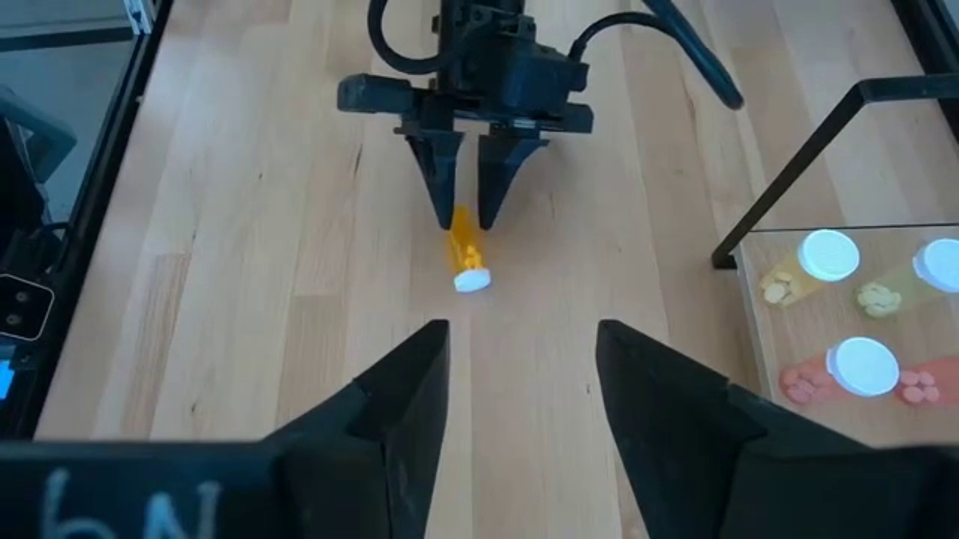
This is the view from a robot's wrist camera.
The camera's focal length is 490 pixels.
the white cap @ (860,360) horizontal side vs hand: right
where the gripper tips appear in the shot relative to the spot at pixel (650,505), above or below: above
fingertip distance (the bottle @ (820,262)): 0.22 m
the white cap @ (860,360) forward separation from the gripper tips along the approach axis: 0.10 m
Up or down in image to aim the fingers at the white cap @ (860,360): down
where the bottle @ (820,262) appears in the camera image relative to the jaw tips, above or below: above
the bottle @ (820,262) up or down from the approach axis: down
